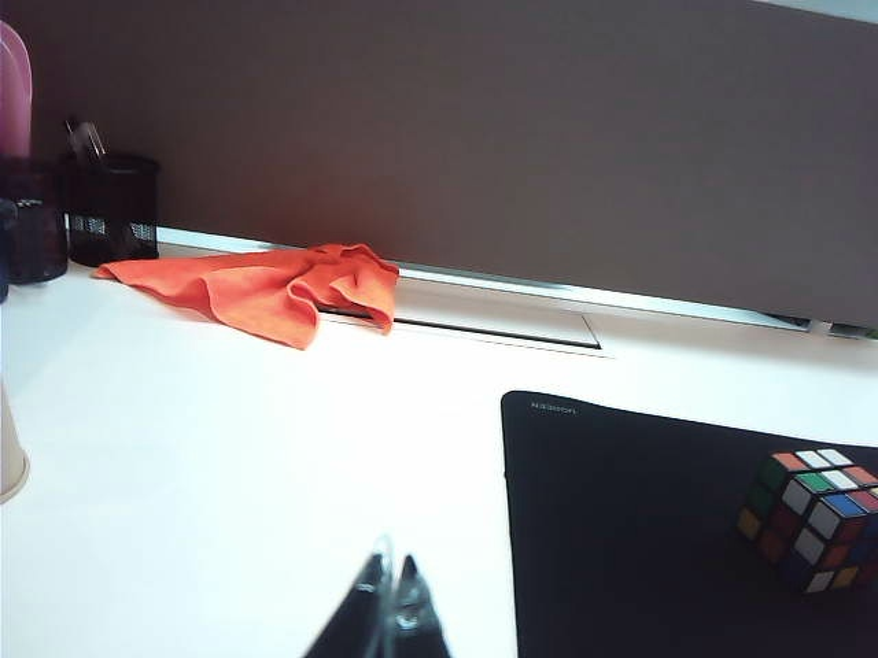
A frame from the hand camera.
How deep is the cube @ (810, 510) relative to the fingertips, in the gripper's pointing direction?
7.5 inches
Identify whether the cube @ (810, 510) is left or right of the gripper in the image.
Right
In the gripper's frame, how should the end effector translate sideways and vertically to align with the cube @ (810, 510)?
Right 8.0 inches / down 6.8 inches
